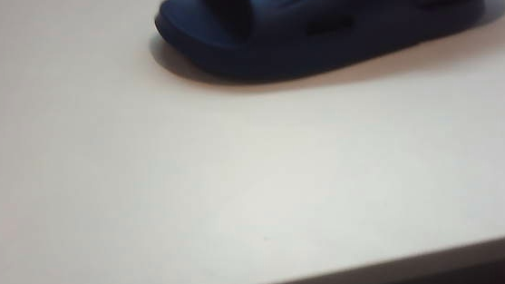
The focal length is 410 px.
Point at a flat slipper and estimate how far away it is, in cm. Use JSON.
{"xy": [319, 16], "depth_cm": 28.4}
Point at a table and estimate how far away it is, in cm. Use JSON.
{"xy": [246, 179], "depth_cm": 22.7}
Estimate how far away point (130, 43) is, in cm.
32.2
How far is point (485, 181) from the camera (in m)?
0.23
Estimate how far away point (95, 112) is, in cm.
26.5
